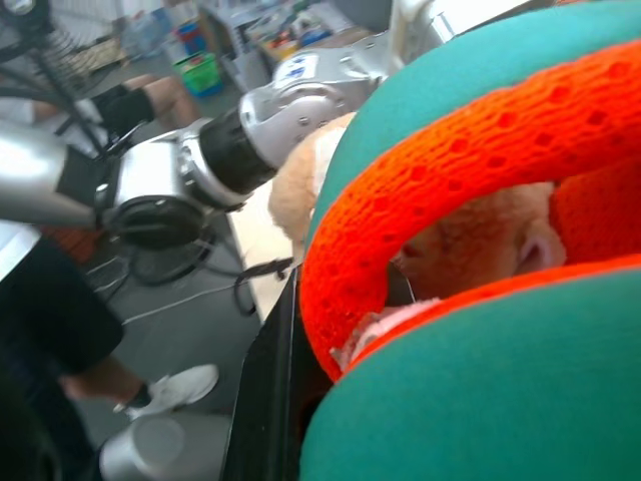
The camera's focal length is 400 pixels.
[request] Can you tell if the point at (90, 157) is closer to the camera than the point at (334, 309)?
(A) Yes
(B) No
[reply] B
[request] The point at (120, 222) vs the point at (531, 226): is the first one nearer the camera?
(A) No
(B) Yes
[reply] A
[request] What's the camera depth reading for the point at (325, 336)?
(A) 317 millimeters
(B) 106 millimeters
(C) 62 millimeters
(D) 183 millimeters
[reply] C
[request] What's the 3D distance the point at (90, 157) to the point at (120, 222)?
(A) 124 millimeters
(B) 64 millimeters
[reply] B
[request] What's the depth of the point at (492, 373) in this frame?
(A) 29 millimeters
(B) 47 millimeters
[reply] B
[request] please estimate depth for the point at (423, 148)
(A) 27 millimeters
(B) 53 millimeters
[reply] B
